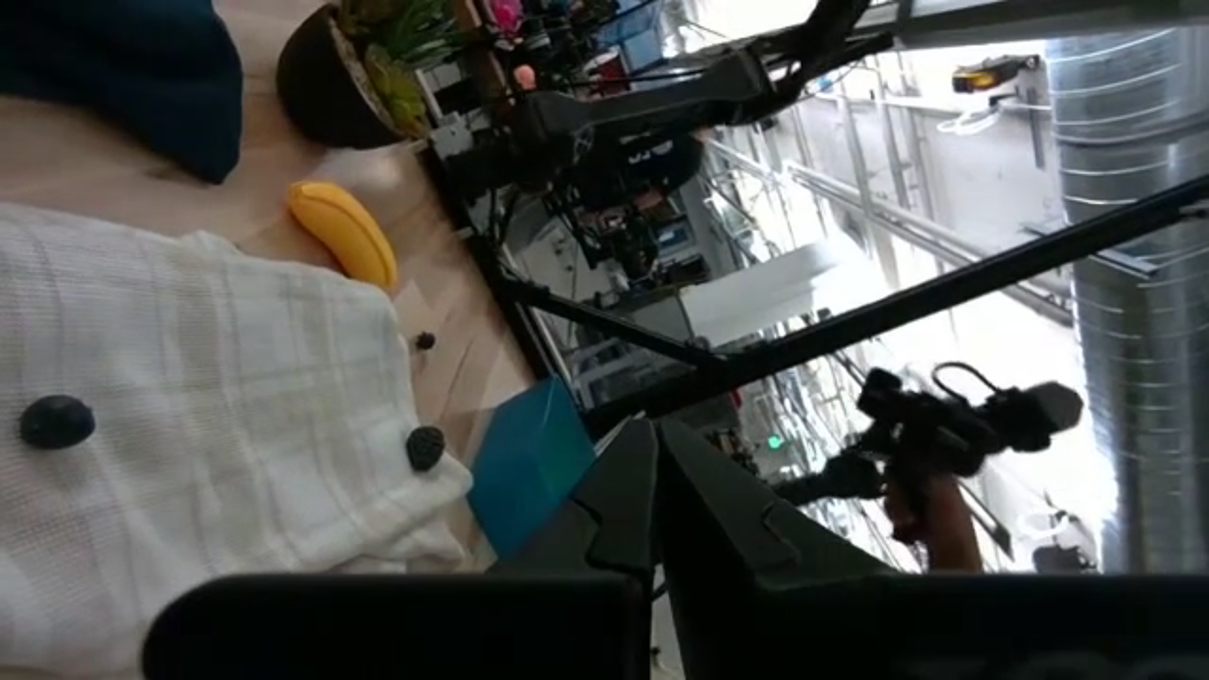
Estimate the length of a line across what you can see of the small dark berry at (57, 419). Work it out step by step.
True size ≈ 1.4 cm
Edge pixels: (57, 395), (57, 448)
Size in pixels = 448 - 395 = 53 px
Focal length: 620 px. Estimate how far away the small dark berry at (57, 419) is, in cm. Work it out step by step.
Depth = focal length × true size / size in pixels = 620 × 1.4 / 53 = 16.4 cm
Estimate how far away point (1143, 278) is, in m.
2.194
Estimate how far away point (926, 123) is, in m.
3.741
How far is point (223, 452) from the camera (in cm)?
23.4
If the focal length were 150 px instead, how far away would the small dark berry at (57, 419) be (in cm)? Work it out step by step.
Depth = focal length × true size / size in pixels = 150 × 1.4 / 53 = 4.0 cm
